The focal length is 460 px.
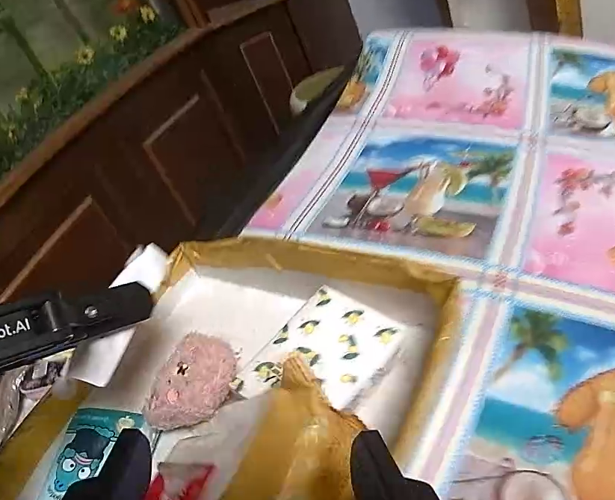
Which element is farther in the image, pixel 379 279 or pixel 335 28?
pixel 335 28

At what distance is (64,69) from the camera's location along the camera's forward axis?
2.927ft

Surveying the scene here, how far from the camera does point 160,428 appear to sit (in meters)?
0.210

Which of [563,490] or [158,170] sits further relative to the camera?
[158,170]

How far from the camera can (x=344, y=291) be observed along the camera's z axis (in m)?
0.233

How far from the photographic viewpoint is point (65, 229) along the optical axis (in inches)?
34.05

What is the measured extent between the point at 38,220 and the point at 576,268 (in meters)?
0.899

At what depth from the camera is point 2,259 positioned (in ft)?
2.442

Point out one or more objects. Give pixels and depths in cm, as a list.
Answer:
- cardboard box [443, 330]: 17.6 cm
- lemon-print pack [335, 349]: 20.5 cm
- pink plush [190, 383]: 20.8 cm
- blue cartoon pack [81, 465]: 19.6 cm
- patterned tablecloth [592, 203]: 25.7 cm

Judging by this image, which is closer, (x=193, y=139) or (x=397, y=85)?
(x=397, y=85)

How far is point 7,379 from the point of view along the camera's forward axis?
2.082ft

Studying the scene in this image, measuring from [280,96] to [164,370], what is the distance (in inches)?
48.81

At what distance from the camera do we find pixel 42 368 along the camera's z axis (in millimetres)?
638

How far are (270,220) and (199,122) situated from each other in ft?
3.055

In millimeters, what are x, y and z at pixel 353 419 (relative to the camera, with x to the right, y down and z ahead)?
(18, 62, 162)

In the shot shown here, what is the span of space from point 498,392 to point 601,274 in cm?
9.5

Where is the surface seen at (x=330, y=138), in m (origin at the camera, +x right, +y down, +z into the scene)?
(0.021, -0.098, 0.396)

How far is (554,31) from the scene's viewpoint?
1125 millimetres
